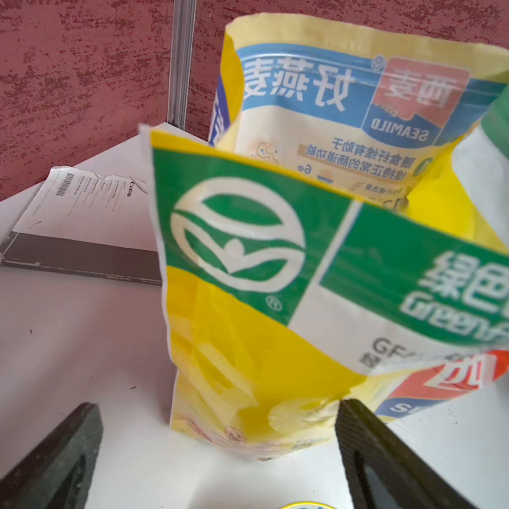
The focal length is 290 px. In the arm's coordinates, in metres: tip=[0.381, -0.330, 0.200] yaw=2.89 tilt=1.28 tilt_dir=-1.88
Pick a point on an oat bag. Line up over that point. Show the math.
Oat bag: at (345, 103)
Where the gripper would land: (176, 503)
Error right in the picture ≈ 0.060 m
Error up in the picture ≈ 0.134 m
Picture right, in the arm's axes = (cos(yaw), sin(yaw)) = (cos(2.89), sin(2.89)) = (-0.969, 0.249)
Picture up, in the arm's axes = (-sin(yaw), cos(yaw)) = (-0.249, -0.969)
Move = error right * picture right + error up * picture up = 0.060 * (-0.969, 0.249) + 0.134 * (-0.249, -0.969) = (-0.092, -0.115) m
New position = tip + move = (0.381, -0.330) + (-0.092, -0.115) = (0.289, -0.445) m
Distance to move = sqrt((-0.092)^2 + (-0.115)^2) = 0.147 m
Already lined up (within 0.02 m)? 0.147 >= 0.02, so no
